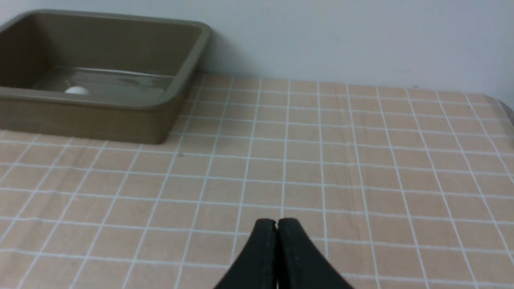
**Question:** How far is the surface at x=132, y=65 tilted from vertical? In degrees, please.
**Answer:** 5°.

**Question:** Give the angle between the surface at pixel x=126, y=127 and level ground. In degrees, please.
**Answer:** 73°.

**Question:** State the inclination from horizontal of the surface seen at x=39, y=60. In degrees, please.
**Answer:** 82°.

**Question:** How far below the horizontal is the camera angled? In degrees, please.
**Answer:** 42°.

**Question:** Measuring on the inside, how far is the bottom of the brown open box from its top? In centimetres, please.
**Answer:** 9 cm.

